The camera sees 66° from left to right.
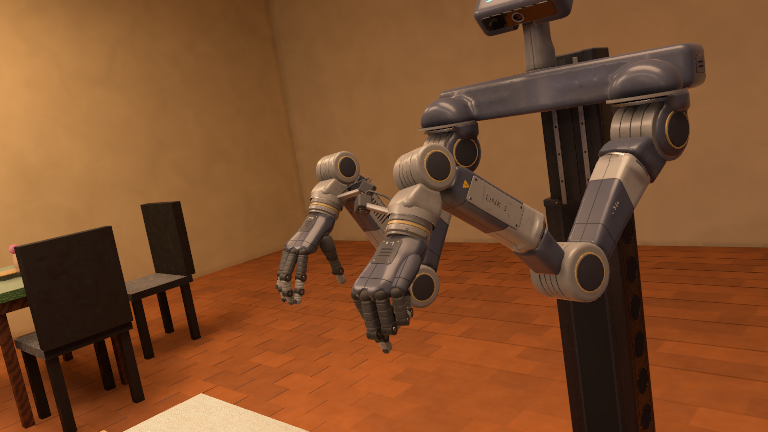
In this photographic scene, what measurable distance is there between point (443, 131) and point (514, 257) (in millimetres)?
3898

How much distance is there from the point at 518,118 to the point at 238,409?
14.491 ft

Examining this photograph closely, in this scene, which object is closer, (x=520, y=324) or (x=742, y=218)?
(x=520, y=324)

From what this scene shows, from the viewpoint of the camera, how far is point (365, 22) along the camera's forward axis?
6.084 meters

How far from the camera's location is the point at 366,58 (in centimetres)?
618.2

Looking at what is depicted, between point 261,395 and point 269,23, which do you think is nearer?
point 261,395

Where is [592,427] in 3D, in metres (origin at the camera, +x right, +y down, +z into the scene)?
(0.490, 0.497, 1.385)

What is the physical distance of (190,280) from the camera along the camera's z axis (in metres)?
4.107

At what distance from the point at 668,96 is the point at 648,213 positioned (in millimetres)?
4008

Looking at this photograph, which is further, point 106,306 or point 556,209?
point 106,306

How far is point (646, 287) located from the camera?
372.5 cm

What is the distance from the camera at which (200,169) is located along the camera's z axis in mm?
6313

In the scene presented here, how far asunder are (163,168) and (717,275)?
4.993 meters

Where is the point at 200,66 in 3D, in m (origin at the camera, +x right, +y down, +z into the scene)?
(-1.973, -1.607, 6.333)

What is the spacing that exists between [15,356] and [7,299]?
316mm

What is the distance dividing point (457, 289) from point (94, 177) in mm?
3565

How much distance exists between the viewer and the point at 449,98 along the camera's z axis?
49.82 inches

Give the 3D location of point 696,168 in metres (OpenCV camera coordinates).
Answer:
(2.292, -0.348, 4.321)

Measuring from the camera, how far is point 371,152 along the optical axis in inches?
253.06

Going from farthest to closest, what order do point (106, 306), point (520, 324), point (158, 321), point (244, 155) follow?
point (244, 155)
point (158, 321)
point (520, 324)
point (106, 306)

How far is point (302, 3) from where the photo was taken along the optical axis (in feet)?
21.742

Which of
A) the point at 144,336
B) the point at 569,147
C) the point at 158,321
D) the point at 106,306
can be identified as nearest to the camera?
the point at 569,147

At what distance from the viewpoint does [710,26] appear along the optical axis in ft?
13.342
